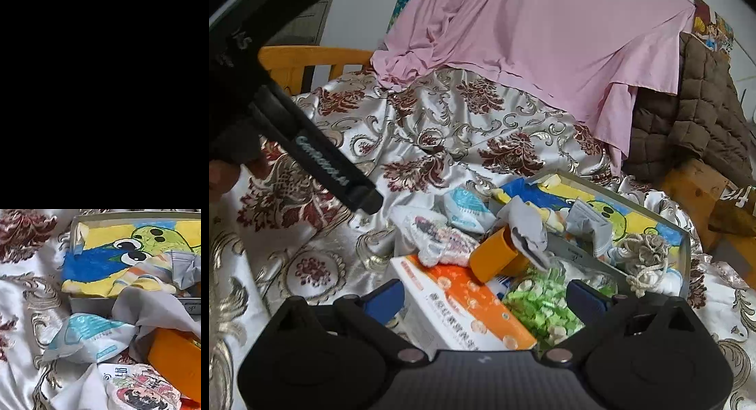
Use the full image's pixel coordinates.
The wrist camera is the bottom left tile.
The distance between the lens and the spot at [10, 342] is 31.3cm.
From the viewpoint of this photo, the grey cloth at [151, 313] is 27.1cm away.
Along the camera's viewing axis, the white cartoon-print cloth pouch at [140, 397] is 20.9cm out.
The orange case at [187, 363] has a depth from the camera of 23.8cm.
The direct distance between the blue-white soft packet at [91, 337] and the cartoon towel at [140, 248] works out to 27.8cm.
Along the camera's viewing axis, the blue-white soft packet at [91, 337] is 28.5cm out.
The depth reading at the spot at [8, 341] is 31.2cm.
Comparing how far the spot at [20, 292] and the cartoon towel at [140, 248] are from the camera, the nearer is the spot at [20, 292].
